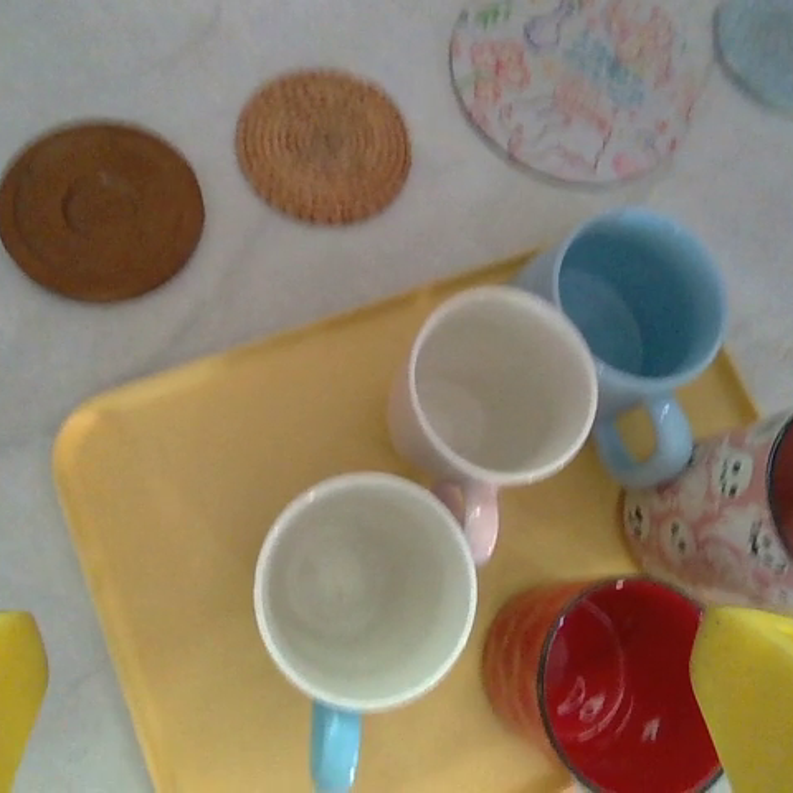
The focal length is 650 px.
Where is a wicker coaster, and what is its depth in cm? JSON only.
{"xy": [322, 139], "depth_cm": 39.4}
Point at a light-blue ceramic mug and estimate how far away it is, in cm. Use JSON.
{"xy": [633, 280], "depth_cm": 36.4}
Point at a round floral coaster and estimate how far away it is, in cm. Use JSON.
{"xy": [582, 90], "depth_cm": 43.8}
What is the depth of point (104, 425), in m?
0.334
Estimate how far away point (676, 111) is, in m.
0.445
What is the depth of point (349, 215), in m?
0.385
